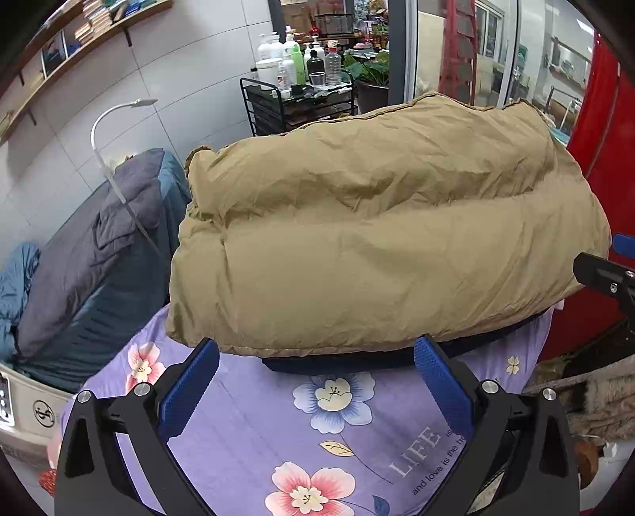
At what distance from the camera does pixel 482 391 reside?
0.062 m

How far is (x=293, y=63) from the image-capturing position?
703mm

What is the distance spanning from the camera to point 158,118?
0.885 metres

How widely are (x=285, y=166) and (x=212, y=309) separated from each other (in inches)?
5.72

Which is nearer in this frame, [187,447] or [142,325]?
[187,447]

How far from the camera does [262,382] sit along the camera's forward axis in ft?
1.300

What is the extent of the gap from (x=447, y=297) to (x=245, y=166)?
0.713 ft

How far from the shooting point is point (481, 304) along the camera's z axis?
16.3 centimetres

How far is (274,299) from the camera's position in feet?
0.625

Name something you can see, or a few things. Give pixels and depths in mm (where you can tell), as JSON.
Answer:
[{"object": "bed", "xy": [95, 270]}, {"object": "wooden wall shelf", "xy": [85, 50]}, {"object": "purple floral sheet", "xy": [254, 429], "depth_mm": 349}, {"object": "black wire cart", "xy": [298, 107]}, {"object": "thin white gooseneck lamp", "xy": [143, 103], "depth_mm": 615}]

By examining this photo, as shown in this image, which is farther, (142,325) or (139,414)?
(142,325)

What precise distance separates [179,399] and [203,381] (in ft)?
0.073

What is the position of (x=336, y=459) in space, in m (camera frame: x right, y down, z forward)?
(0.031, 0.315, 0.307)

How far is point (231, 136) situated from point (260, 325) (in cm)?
138.0

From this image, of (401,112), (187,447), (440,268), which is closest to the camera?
(440,268)

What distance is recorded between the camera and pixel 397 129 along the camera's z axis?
0.636 feet

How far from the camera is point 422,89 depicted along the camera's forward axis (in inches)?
55.49

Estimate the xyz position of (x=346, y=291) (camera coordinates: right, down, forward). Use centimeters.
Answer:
(2.2, 1.8, 18.0)
